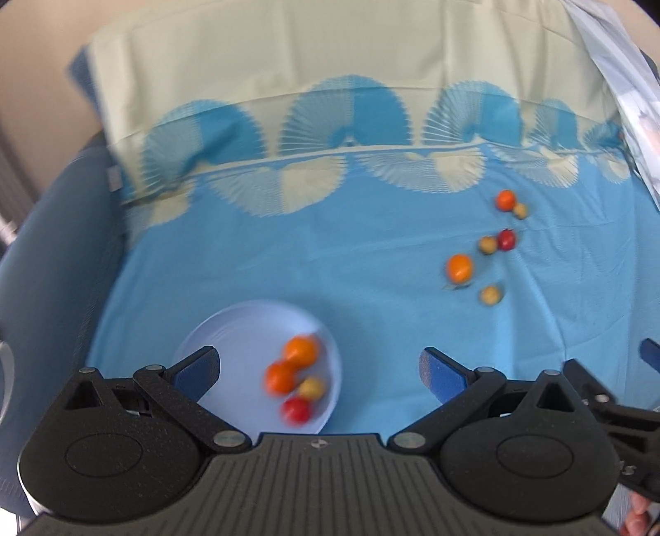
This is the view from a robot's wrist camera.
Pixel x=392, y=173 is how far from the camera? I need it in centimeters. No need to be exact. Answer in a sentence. Pixel x=392, y=173 sits 54 cm from the camera.
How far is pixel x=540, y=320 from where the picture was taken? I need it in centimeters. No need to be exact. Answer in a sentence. In this image, the depth of pixel x=540, y=320 is roughly 33 cm.
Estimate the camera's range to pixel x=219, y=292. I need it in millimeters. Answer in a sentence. The depth of pixel x=219, y=292 is 416 mm.
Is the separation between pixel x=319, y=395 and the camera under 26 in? yes
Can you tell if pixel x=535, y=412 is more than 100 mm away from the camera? no
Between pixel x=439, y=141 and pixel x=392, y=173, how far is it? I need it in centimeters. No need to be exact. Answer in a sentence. distance from pixel x=392, y=173 to pixel x=439, y=141 is roughly 16 cm
